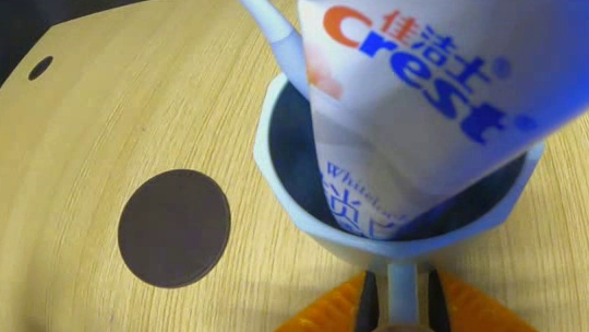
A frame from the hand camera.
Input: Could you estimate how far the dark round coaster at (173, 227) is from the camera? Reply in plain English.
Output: Depth: 20.0 cm.
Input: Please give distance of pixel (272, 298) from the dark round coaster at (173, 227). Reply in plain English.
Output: My estimate is 7.6 cm.
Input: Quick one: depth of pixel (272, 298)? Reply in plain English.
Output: 16.6 cm from the camera.
